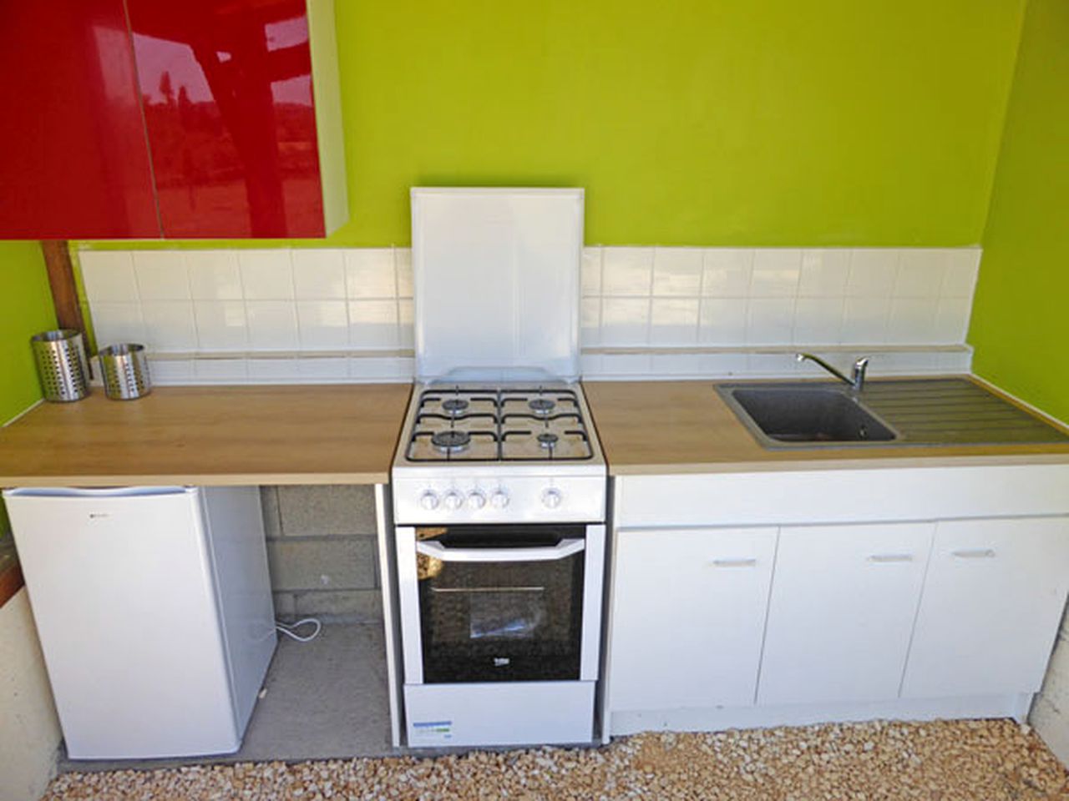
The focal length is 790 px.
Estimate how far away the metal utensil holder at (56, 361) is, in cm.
234.2
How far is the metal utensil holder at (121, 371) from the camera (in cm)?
238.3
